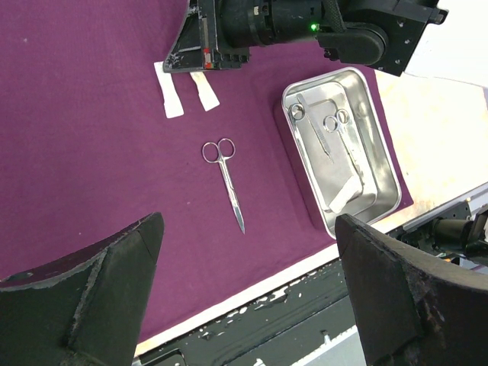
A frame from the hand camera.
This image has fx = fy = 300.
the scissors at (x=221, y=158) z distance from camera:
42.2 centimetres.
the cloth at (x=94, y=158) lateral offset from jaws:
Left: 19.1 centimetres.
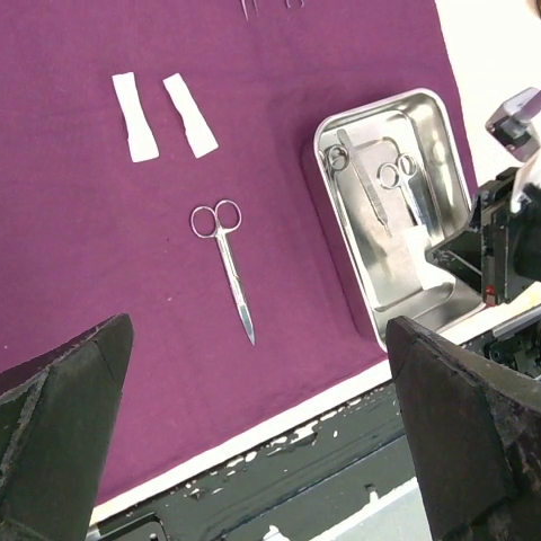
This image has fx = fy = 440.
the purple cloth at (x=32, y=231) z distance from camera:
35.3 centimetres.
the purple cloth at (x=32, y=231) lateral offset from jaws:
Left: 18.4 centimetres.
